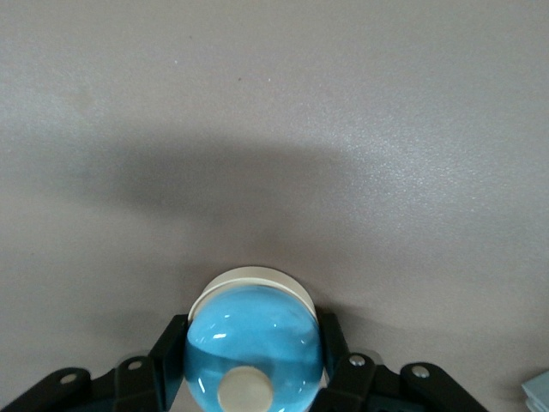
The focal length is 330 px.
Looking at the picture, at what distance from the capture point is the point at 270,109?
0.464ft

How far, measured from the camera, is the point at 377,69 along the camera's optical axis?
0.136m

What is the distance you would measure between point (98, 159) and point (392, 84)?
133 mm

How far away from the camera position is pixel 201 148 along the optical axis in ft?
0.477

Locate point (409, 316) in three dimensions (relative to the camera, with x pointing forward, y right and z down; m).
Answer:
(0.146, 0.059, 0.048)

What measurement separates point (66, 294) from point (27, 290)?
20 mm

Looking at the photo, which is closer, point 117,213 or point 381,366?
point 381,366

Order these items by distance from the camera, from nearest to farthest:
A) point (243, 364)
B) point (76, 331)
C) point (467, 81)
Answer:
point (243, 364), point (467, 81), point (76, 331)

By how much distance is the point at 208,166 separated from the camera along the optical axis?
0.479ft

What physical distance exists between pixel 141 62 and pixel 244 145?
58 millimetres

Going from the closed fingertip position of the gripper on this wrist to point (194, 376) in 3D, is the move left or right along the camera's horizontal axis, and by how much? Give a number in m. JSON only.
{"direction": "left", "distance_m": 0.020}

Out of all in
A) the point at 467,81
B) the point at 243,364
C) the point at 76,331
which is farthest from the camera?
the point at 76,331

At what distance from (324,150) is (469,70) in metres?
0.066

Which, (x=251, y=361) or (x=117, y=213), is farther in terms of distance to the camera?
(x=117, y=213)

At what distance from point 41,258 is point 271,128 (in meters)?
0.125

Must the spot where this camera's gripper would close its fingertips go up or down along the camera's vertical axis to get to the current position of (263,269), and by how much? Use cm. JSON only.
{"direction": "up", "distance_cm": 3.3}

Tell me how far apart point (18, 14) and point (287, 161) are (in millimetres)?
135

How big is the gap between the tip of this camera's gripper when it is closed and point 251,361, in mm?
50

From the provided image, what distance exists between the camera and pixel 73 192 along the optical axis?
0.152 m

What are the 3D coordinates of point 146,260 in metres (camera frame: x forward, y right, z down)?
(0.153, -0.060, 0.024)

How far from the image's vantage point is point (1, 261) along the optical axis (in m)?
0.158

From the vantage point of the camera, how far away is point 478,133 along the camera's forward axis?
13.6 centimetres

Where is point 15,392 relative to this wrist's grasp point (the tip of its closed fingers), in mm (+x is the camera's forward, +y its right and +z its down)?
(1, -119, 33)

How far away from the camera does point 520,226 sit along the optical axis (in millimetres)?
138

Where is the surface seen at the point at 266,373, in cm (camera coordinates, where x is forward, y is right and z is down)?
(11.4, -0.4, 5.7)

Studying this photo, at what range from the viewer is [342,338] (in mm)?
130

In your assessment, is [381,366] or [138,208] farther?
[138,208]
